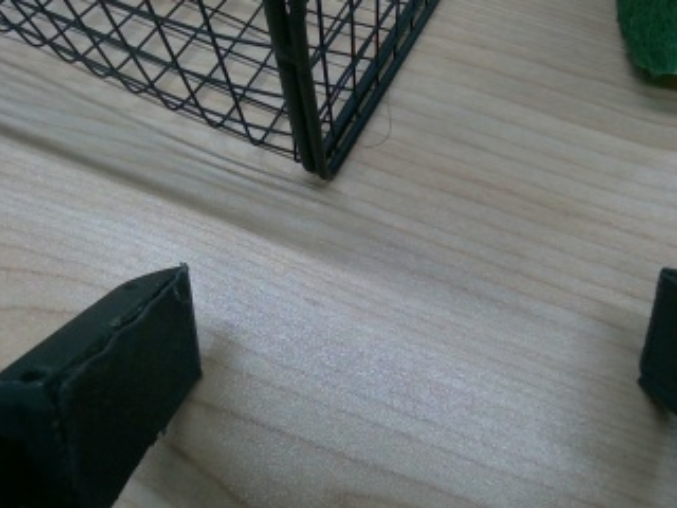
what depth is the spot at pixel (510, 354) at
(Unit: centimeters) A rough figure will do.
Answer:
about 9 centimeters
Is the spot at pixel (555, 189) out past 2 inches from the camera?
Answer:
yes
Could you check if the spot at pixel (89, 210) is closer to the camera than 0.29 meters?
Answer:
yes
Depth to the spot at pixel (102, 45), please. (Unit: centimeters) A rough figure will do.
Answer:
about 15 centimeters
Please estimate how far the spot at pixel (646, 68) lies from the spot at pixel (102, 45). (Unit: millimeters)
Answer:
about 159 millimeters
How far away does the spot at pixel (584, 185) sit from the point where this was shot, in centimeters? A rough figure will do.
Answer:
about 11 centimeters
